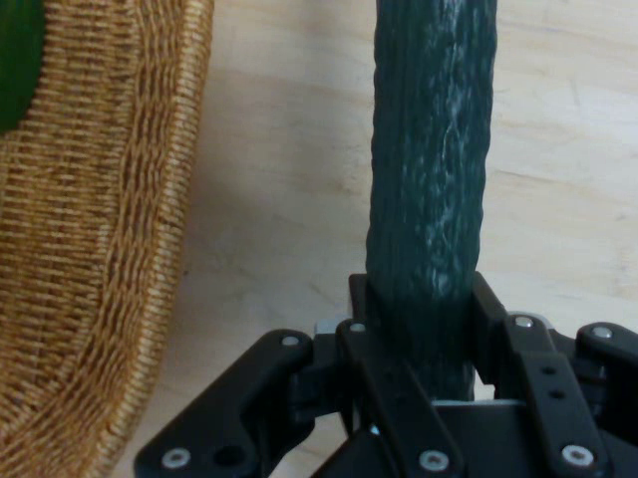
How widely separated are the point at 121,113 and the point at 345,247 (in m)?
0.121

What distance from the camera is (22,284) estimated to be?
27.7 centimetres

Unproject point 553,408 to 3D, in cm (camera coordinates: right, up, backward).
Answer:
(4.1, -3.0, -10.8)

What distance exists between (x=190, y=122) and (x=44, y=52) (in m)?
0.117

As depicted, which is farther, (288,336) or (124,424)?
(124,424)

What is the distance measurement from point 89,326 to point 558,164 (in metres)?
0.229

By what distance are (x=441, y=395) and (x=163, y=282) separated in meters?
0.102

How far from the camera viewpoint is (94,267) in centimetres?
27.7

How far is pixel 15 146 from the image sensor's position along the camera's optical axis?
0.281 m

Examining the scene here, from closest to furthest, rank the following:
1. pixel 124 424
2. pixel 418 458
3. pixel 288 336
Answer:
pixel 418 458 < pixel 288 336 < pixel 124 424

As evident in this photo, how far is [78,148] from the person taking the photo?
281mm

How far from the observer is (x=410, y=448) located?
9.8cm

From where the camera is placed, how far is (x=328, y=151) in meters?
0.285

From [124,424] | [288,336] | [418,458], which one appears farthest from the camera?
[124,424]

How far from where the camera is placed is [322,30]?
0.290 m

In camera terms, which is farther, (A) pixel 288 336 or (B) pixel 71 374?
(B) pixel 71 374

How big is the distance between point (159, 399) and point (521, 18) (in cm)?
24.6

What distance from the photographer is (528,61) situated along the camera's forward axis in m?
0.288

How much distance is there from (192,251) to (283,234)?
0.043m

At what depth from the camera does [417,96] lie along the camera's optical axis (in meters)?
0.160

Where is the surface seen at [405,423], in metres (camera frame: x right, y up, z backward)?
(0.015, -0.032, -0.105)

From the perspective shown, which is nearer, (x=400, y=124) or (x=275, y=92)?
(x=400, y=124)

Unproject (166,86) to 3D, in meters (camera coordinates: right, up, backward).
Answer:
(-0.069, 0.069, -0.275)
